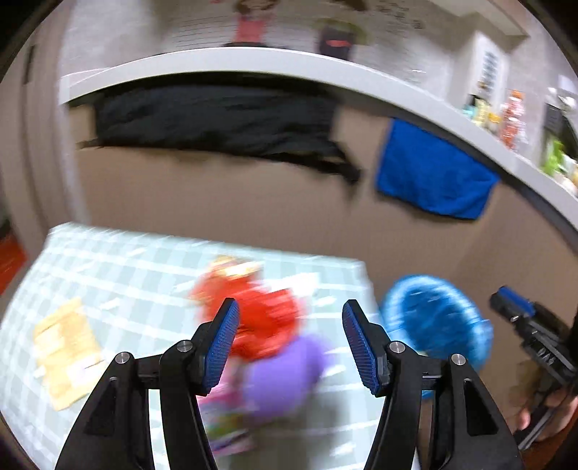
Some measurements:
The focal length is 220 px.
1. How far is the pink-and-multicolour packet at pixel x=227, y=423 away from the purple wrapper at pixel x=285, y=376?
Just about 7.3 centimeters.
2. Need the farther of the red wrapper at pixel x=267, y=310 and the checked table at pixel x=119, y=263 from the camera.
The checked table is farther.
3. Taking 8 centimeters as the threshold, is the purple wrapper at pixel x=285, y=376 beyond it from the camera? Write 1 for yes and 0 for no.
1
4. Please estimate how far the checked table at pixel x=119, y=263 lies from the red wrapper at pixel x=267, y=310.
Just about 25.8 centimeters.
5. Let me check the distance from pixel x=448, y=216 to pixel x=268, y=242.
That's roughly 47.9 centimeters.
